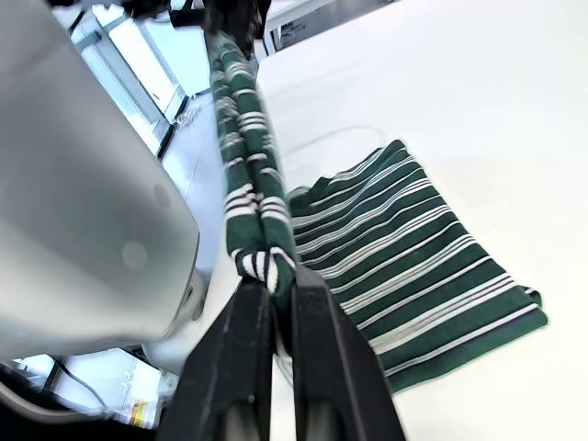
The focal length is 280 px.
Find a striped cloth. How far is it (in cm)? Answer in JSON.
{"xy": [432, 302], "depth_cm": 20.2}
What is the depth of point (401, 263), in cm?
22.8
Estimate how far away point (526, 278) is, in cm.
18.9
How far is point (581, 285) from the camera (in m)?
0.175
